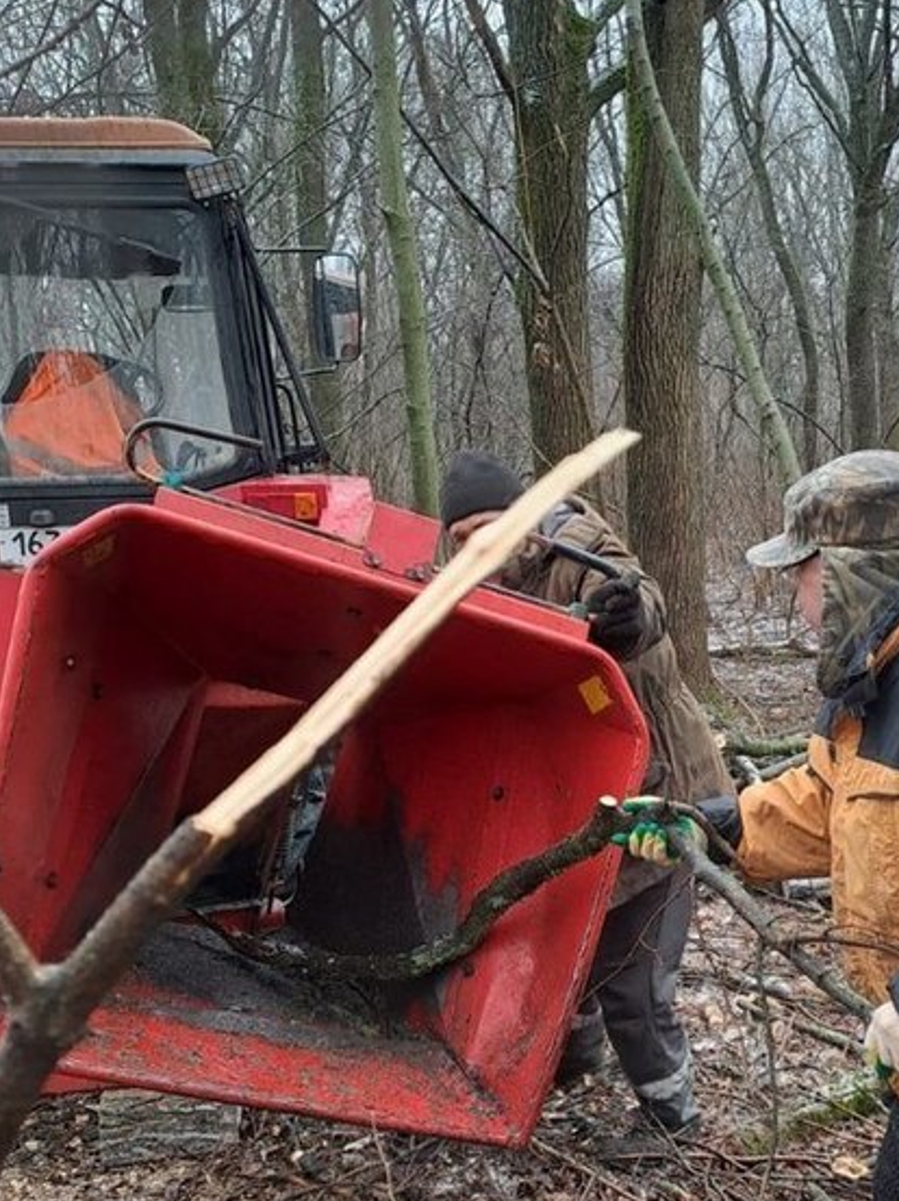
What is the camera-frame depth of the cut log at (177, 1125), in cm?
411.7
